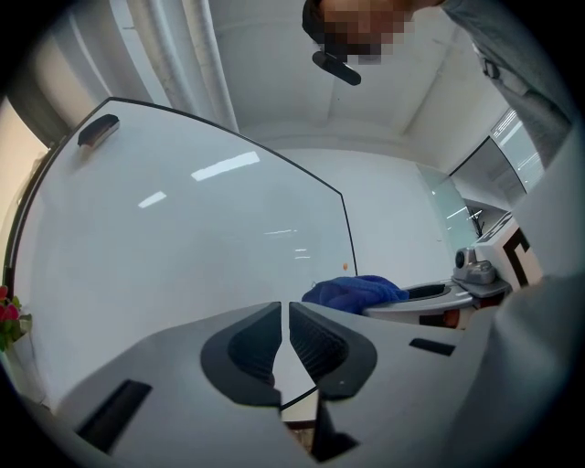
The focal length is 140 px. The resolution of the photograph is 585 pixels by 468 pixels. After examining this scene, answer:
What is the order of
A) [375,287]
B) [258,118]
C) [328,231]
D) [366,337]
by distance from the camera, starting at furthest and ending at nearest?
[258,118], [328,231], [375,287], [366,337]

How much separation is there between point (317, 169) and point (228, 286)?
1.304 m

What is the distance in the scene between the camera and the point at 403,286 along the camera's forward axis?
87.2 centimetres

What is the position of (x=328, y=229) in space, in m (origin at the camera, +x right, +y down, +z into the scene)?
(0.165, -0.020, 0.615)

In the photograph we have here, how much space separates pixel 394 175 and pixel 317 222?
4.766 ft

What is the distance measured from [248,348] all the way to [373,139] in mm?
2687

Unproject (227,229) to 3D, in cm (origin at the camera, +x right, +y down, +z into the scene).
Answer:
(-15.9, -1.1, 31.7)

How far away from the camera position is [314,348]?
7.3 cm

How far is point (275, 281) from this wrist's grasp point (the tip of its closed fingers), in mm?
270

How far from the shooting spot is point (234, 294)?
0.284m

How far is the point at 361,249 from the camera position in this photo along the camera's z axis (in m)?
0.967

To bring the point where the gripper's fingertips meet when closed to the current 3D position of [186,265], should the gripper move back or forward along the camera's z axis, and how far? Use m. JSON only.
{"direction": "forward", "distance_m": 0.126}

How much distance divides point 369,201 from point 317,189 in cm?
74.9

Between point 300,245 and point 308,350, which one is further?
point 300,245

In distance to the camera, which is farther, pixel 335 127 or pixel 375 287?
pixel 335 127

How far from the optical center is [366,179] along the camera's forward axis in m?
1.246

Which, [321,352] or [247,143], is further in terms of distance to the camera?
[247,143]

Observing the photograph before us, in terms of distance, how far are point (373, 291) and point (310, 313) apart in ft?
0.282

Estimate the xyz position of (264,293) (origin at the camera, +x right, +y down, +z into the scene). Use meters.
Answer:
(-0.071, 0.153, 0.331)

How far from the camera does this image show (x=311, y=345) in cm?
7.7

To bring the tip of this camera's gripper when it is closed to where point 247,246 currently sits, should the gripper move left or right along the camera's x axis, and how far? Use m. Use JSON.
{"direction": "left", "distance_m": 0.123}

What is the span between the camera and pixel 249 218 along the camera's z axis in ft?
1.200

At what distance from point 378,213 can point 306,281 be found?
1032 millimetres

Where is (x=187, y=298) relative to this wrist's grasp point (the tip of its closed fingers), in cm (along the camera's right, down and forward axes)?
(-21.5, 7.4, 10.9)

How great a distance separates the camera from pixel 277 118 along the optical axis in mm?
1581

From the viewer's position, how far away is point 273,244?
1.297ft

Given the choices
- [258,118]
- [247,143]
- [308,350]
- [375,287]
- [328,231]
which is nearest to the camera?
[308,350]
